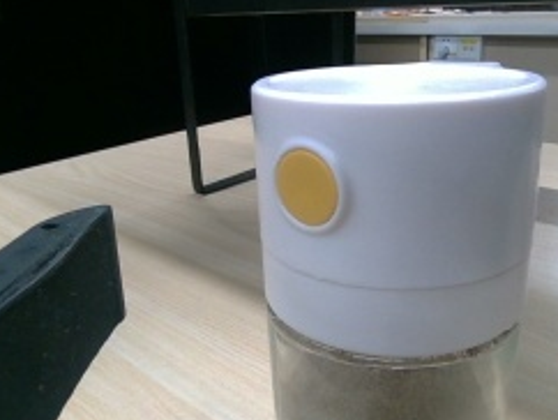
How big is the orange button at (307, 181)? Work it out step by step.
True span ≈ 1.4 cm
Edge pixels: (307, 151), (307, 225)
Apparent span = 225 - 151 = 74 px
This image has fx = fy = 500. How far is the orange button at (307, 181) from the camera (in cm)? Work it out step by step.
Distance from the camera = focal length · true span / apparent span = 500 · 1.4 / 74 = 9.5 cm
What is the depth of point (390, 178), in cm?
8.3
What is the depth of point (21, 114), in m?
1.192
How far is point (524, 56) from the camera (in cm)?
160.1
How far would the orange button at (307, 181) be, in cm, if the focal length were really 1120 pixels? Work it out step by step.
Distance from the camera = focal length · true span / apparent span = 1120 · 1.4 / 74 = 21.2 cm
